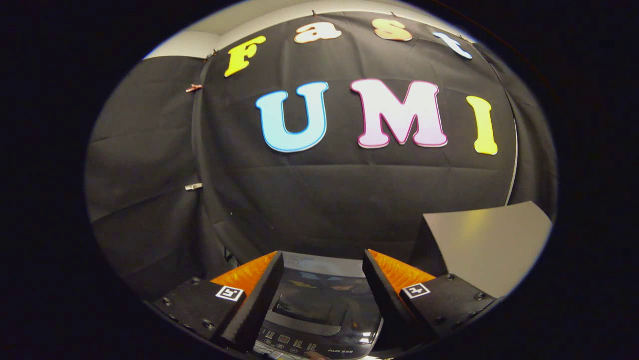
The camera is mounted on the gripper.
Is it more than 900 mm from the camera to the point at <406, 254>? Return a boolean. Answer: false
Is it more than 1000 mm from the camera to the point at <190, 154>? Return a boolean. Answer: false
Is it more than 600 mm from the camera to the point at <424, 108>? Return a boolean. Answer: false
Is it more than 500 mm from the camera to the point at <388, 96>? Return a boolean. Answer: false
